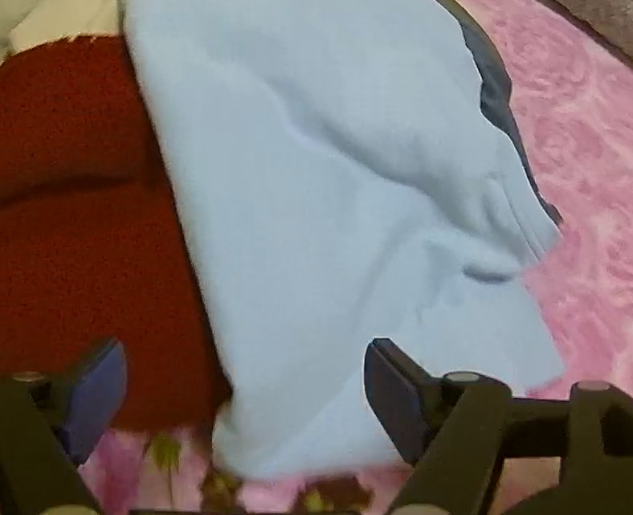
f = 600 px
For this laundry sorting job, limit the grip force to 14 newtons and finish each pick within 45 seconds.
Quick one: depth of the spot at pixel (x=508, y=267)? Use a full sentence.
The camera is separated from the spot at pixel (x=508, y=267) by 0.396 m.
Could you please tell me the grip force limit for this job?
14 newtons
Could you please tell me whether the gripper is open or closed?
The gripper is open.
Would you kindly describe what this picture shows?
Two dark gripper fingers are held over a light blue piece of cloth and a dark red one, laid on a pink patterned fabric.
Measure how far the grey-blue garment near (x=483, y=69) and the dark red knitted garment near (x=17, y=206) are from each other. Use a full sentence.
As the crow flies, the grey-blue garment near (x=483, y=69) to the dark red knitted garment near (x=17, y=206) is 0.326 m.
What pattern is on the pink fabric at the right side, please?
A floral, rose-like print
